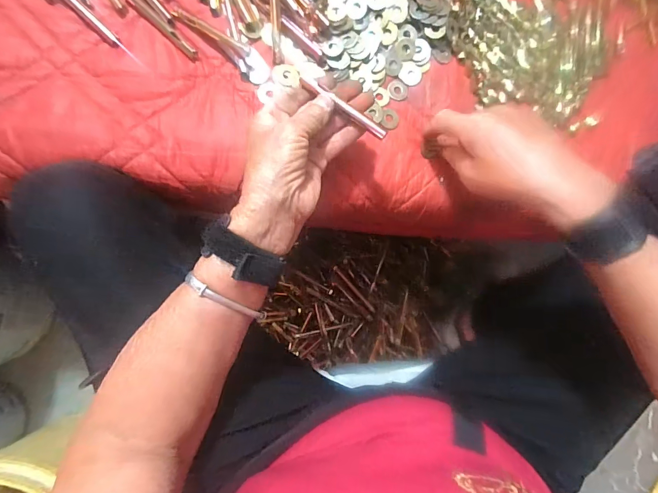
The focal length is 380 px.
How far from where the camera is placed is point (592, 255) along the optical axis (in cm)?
26.7

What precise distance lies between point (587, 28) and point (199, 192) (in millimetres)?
470

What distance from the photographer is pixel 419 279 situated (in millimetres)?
724

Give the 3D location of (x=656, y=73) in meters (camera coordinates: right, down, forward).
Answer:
(0.389, -0.205, 0.442)

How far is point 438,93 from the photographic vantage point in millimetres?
398

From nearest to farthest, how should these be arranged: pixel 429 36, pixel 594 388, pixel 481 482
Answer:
pixel 481 482
pixel 429 36
pixel 594 388

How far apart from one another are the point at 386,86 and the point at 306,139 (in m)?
0.159

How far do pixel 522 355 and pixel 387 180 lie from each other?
50.3cm

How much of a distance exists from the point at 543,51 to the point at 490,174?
0.230 metres

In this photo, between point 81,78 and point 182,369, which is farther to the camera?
point 81,78

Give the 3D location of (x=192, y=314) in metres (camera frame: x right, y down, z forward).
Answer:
(-0.100, 0.050, 0.278)

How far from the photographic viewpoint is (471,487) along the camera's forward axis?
0.251m

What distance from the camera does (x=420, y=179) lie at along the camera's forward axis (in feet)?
1.265

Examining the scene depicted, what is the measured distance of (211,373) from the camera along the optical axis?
0.288 meters

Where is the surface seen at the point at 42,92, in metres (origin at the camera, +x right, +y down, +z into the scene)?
(-0.257, -0.139, 0.345)

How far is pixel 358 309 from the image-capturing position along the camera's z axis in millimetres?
657

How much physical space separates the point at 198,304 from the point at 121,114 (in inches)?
8.02

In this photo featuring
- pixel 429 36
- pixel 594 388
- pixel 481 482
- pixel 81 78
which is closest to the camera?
pixel 481 482

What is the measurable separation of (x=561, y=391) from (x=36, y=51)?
832mm

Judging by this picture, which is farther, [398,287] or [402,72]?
[398,287]

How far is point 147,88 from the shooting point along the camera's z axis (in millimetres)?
360

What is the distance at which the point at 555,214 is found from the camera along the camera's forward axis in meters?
0.270
